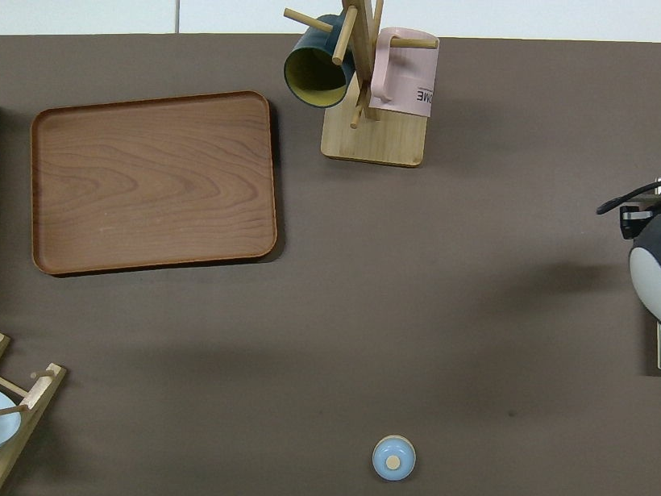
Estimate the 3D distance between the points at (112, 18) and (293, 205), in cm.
42.5
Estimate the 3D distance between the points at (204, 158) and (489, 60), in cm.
47.7
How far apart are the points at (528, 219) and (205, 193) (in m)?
0.504
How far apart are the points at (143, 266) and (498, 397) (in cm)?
57.9
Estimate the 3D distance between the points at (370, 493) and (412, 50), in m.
0.617
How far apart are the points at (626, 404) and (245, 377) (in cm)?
58.2
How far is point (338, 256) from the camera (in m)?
0.857
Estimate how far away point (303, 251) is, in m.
0.855
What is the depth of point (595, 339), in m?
0.847
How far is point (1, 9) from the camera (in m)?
0.898
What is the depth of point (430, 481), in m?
0.831
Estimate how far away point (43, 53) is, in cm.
88.2
